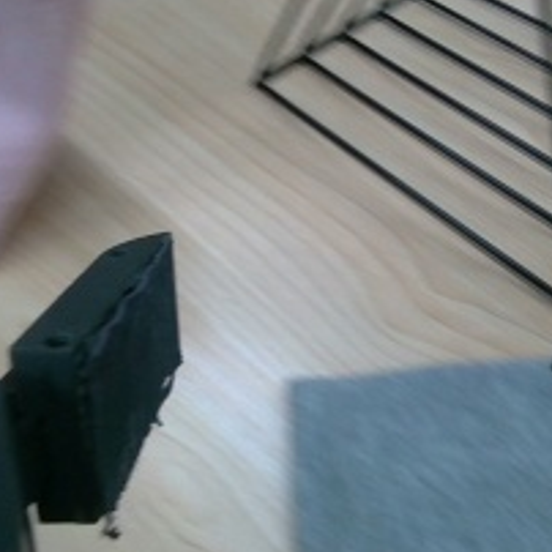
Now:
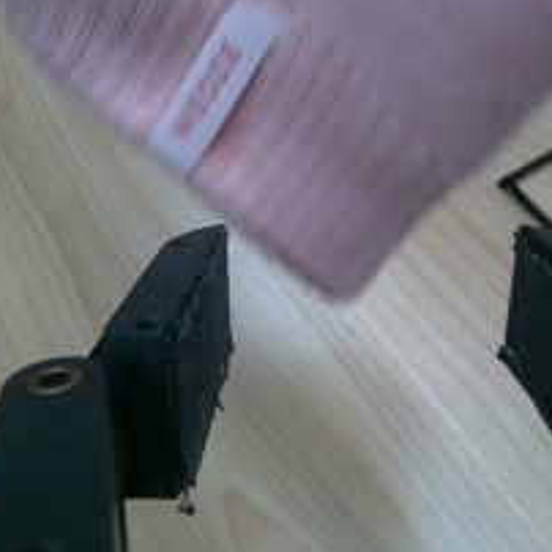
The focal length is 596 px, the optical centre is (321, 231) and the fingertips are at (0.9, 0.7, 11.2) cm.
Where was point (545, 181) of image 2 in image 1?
[297, 84]
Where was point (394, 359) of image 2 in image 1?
[165, 214]
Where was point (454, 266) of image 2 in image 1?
[229, 156]
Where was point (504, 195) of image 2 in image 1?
[263, 96]
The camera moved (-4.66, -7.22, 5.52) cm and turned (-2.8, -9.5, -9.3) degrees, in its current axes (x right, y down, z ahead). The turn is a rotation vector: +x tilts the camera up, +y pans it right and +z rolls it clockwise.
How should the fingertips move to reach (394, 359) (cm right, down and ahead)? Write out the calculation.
Same point in image 1: (165, 214)
Lens distortion: small
With the camera's turn undone = (165, 214) rotated by (2.8, 9.5, 9.3) degrees = (273, 169)
Parallax in y = 169 - 359 = -190 px
Pixels from centre = 169 - 231 = -62 px
Depth = (focal length · move down - pixels from centre · move ahead) / parallax = (596 · (-7.22) - (-62) · 5.52) / (-190) = (-4303.12 - (-342.24)) / (-190) = -3960.88 / (-190) = 20.8 cm
Right of the camera = (x - centre x) · depth / focal length = (394 - 321) · 20.8 / 596 = 2.5 cm
Down from the camera = (y - centre y) · depth / focal length = (359 - 231) · 20.8 / 596 = 4.5 cm
Offset = (right, down, depth) - fingertips = (2.5, 4.5, 20.8) - (0.9, 0.7, 11.2) = (1.6, 3.8, 9.6) cm
If I closed now, would that point be between the fingertips? no
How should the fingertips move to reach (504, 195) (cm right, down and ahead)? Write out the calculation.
Same point in image 1: (263, 96)
Lens distortion: small
With the camera's turn undone = (263, 96) rotated by (2.8, 9.5, 9.3) degrees = (387, 65)
Parallax in y = 65 - 195 = -130 px
Pixels from centre = 65 - 231 = -166 px
Depth = (focal length · move down - pixels from centre · move ahead) / parallax = (596 · (-7.22) - (-166) · 5.52) / (-130) = (-4303.12 - (-916.32)) / (-130) = -3386.8 / (-130) = 26.1 cm
Right of the camera = (x - centre x) · depth / focal length = (504 - 321) · 26.1 / 596 = 8.0 cm
Down from the camera = (y - centre y) · depth / focal length = (195 - 231) · 26.1 / 596 = -1.6 cm
Offset = (right, down, depth) - fingertips = (8.0, -1.6, 26.1) - (0.9, 0.7, 11.2) = (7.1, -2.3, 14.9) cm
If I closed now, would that point be between the fingertips? no
